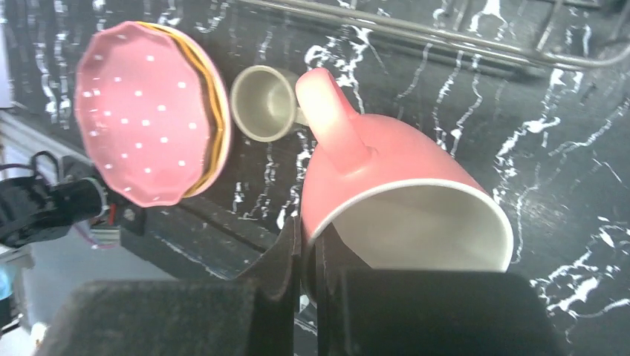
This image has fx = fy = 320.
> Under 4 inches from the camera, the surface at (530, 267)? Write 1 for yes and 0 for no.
0
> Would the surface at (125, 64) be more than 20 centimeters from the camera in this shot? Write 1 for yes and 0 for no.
1
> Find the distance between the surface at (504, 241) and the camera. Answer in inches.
About 5.0 inches.
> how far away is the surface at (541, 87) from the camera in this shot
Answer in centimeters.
23.3 centimeters, roughly.
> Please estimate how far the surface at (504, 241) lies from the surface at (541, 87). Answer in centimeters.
Looks like 16.7 centimeters.
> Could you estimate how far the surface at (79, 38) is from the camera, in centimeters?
Roughly 41.1 centimeters.
